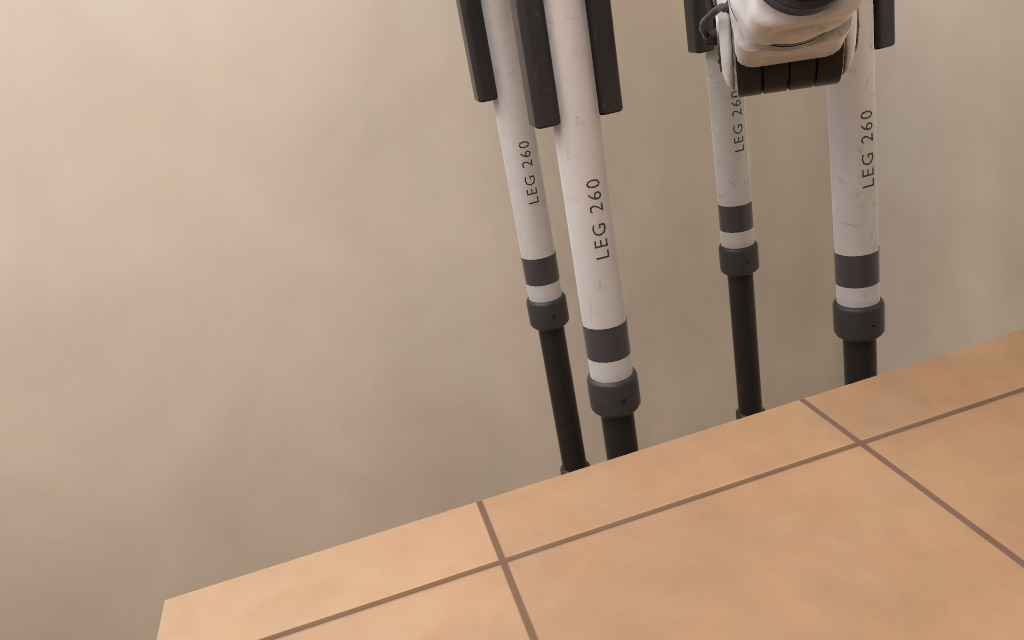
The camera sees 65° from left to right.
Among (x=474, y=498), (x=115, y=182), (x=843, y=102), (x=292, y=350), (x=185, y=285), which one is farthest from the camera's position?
(x=474, y=498)

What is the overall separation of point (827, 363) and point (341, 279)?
1.069m

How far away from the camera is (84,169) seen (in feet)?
4.088

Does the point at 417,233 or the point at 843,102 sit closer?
the point at 843,102

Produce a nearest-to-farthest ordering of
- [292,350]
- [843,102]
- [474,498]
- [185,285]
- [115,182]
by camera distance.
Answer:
[843,102] < [115,182] < [185,285] < [292,350] < [474,498]

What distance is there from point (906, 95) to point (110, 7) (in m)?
1.309

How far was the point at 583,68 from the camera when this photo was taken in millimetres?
751

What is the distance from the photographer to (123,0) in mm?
1182

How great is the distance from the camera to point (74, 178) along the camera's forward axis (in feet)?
4.090

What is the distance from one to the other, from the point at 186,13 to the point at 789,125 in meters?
1.081

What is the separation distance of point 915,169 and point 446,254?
2.809ft

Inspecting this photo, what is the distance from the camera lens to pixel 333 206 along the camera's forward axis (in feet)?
4.476

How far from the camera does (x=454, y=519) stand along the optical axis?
55.7 cm

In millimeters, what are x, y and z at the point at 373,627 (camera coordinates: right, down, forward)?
(-83, 183, 475)

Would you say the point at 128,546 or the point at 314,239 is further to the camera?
the point at 128,546

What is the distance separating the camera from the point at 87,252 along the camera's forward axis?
4.228 ft

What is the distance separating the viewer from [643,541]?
501 mm

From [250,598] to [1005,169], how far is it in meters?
1.253

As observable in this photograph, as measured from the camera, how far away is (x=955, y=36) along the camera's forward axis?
49.77 inches

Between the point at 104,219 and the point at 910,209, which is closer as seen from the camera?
the point at 104,219

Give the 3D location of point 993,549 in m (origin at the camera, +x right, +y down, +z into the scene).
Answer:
(0.267, 0.127, 0.443)

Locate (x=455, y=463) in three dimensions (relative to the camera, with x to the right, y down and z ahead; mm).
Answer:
(-114, 288, 1602)

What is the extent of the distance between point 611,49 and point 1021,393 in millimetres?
451
